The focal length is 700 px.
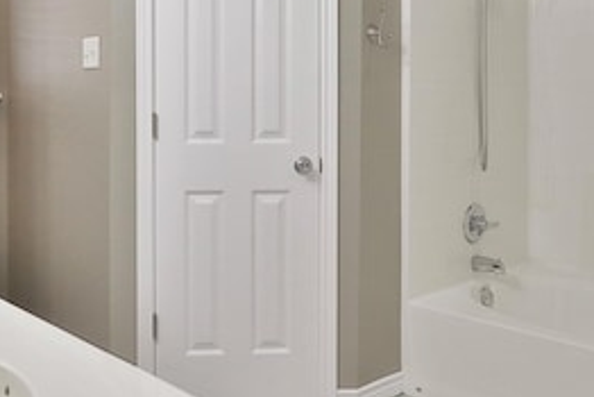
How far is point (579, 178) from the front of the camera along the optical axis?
3277 mm

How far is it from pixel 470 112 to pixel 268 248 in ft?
3.66

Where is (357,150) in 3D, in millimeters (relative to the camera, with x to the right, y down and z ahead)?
(222, -187, 2587)

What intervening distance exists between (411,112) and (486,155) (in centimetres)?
58

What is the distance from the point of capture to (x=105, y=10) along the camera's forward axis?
97.6 inches

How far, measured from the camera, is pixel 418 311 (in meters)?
2.81

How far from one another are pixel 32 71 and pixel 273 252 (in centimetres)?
132

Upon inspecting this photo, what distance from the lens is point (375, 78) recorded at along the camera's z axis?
103 inches

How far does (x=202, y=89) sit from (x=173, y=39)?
0.69ft

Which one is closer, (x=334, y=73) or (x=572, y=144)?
(x=334, y=73)

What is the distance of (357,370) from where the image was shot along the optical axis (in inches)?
107

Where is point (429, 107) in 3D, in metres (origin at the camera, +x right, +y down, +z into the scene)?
(0.54, -0.38, 2.83)

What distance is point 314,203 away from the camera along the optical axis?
2.62 m

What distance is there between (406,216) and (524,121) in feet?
3.30

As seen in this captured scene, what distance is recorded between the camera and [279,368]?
2.70 meters

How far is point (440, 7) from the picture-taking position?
2.82 m

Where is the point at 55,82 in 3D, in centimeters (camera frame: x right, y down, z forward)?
(-99, -48, 281)

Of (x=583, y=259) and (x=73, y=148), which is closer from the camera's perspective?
(x=73, y=148)

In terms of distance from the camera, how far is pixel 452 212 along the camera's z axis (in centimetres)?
301

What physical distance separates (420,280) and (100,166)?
1.33m

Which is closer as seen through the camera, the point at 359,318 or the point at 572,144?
the point at 359,318
